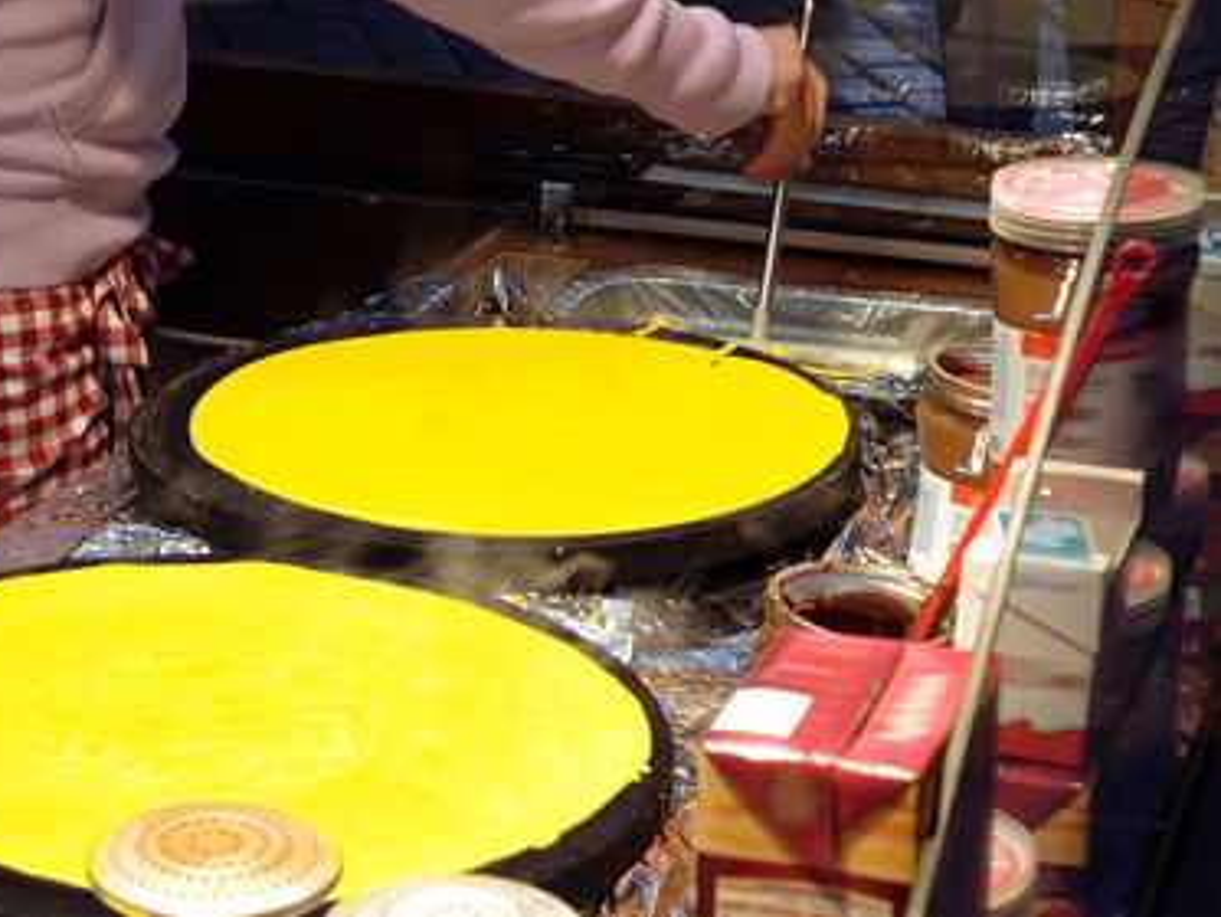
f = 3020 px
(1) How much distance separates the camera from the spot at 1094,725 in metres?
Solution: 1.13 meters.
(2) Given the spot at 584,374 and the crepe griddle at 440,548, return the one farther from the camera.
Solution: The spot at 584,374.
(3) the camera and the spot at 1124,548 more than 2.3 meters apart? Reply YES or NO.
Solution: NO.
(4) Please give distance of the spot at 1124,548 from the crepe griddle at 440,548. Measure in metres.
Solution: 0.67 meters.
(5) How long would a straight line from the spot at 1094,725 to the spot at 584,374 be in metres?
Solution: 1.04 meters.
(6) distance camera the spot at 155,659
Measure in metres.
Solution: 1.61 meters.
